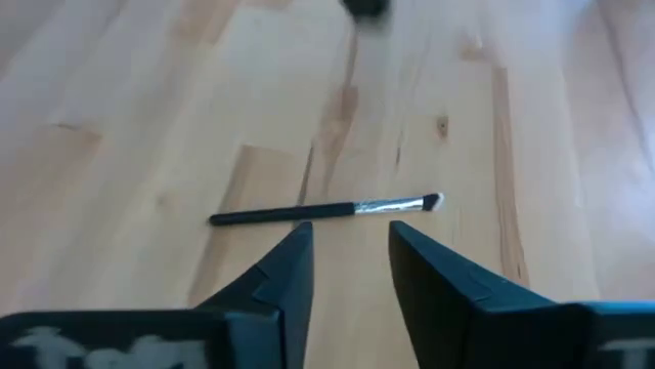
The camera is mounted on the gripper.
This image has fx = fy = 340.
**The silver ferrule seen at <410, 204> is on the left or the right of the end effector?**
right

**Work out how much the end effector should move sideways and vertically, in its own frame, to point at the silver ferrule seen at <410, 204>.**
right 4 centimetres, down 3 centimetres

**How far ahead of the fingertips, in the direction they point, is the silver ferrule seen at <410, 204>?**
9 centimetres

